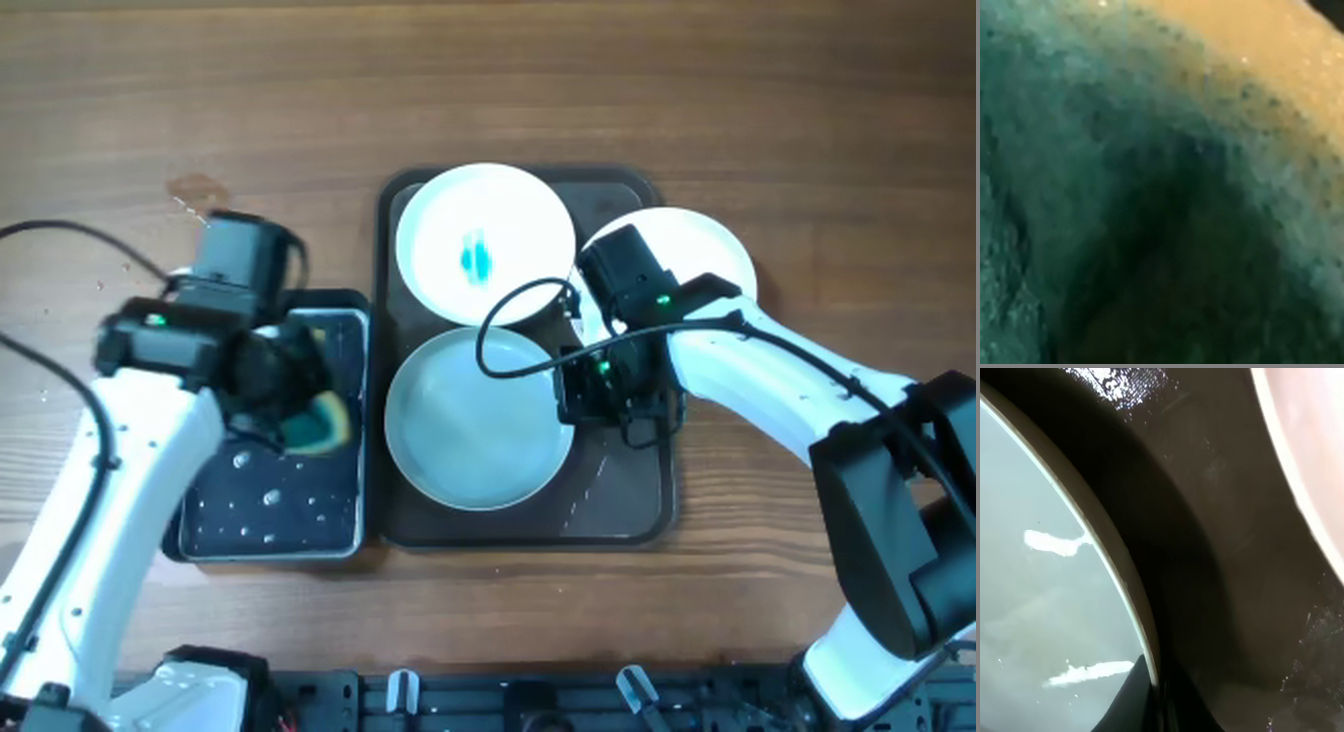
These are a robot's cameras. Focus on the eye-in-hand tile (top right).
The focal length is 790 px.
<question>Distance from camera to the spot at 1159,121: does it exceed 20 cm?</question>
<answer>no</answer>
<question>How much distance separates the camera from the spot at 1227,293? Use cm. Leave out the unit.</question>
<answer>7.9</answer>
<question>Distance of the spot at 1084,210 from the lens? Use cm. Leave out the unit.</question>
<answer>7.8</answer>
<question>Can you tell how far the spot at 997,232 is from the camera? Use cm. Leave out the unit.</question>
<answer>7.8</answer>
